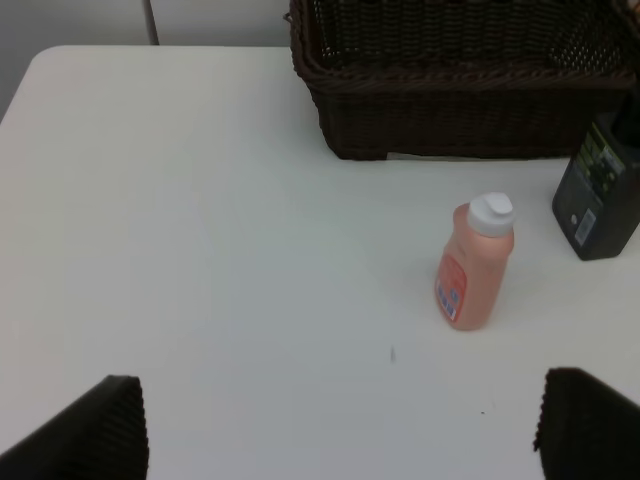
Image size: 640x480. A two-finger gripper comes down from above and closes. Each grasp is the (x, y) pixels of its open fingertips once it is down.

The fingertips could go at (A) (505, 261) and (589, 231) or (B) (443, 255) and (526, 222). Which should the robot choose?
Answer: B

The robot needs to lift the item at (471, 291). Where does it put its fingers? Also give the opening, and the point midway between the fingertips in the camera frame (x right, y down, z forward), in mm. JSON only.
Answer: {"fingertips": [[429, 236], [540, 232]], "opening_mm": 71, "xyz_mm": [105, -1, 389]}

